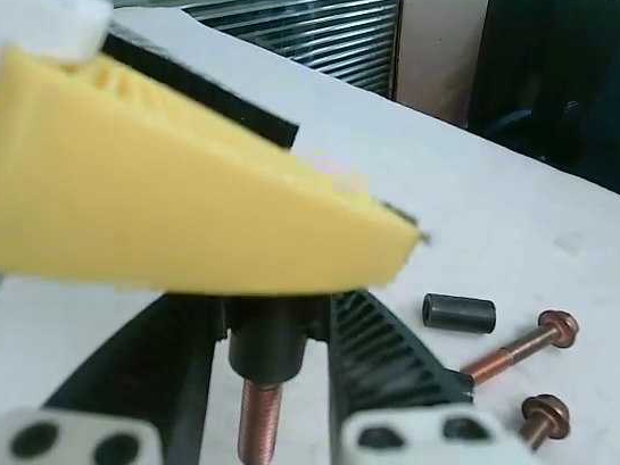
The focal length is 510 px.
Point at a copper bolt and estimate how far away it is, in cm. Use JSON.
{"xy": [257, 420], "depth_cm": 13.5}
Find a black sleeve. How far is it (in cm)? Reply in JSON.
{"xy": [269, 343], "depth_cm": 12.1}
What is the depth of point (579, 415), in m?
0.238
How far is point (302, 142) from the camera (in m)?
0.449
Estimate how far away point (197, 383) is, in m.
0.095
